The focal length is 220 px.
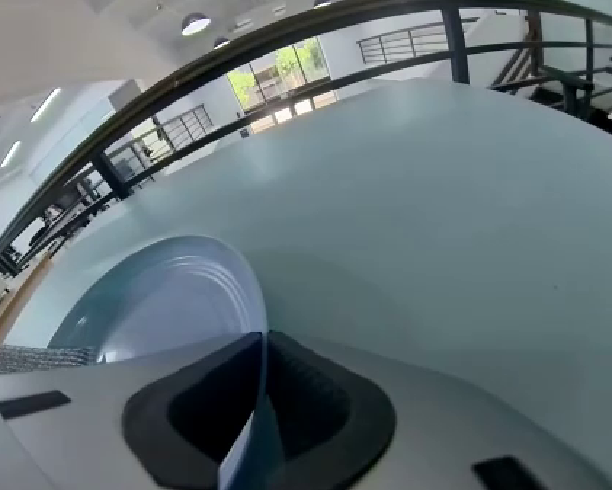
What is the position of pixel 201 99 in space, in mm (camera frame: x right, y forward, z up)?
(-3093, 5375, 4495)

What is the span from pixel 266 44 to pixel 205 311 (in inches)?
27.40

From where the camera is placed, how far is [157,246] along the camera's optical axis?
18.2 cm

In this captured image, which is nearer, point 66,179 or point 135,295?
point 135,295

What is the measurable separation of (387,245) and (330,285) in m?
0.054

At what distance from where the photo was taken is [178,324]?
0.491 ft

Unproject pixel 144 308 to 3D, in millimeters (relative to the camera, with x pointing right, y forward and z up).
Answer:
(-148, 168, -64)

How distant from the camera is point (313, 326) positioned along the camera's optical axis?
0.140 m

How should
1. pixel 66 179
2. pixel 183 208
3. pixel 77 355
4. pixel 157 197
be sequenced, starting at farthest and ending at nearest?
pixel 66 179 → pixel 157 197 → pixel 183 208 → pixel 77 355

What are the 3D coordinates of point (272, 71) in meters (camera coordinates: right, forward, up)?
(-0.793, 5.195, 4.998)

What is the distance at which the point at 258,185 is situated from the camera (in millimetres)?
306

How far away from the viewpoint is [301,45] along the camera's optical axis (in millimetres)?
4890

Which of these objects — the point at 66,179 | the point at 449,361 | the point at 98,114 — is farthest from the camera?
the point at 98,114

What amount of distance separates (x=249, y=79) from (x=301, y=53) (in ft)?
5.672

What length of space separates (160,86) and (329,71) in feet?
22.731

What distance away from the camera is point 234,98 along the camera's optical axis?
5.584m

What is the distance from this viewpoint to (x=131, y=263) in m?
0.184

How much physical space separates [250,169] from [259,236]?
194 mm

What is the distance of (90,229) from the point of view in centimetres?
50.0

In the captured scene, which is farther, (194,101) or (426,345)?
(194,101)

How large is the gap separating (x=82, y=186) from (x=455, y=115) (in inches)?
121.53

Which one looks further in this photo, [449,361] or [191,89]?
[191,89]

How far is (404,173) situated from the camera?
0.739ft
